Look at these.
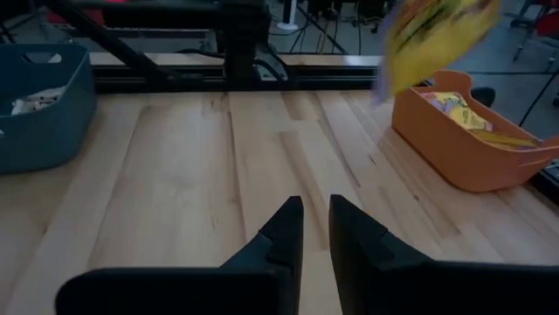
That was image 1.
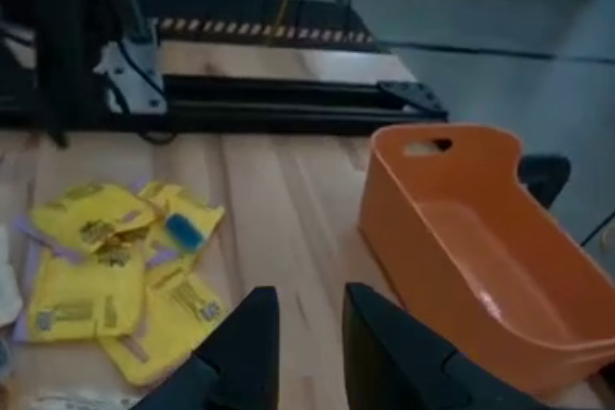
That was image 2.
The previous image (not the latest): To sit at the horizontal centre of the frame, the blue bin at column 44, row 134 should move right.
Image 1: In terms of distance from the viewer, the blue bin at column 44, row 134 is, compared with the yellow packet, farther.
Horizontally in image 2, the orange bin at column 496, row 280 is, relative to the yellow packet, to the right.
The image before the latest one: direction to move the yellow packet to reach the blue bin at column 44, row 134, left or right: left
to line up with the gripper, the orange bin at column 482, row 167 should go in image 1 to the left.
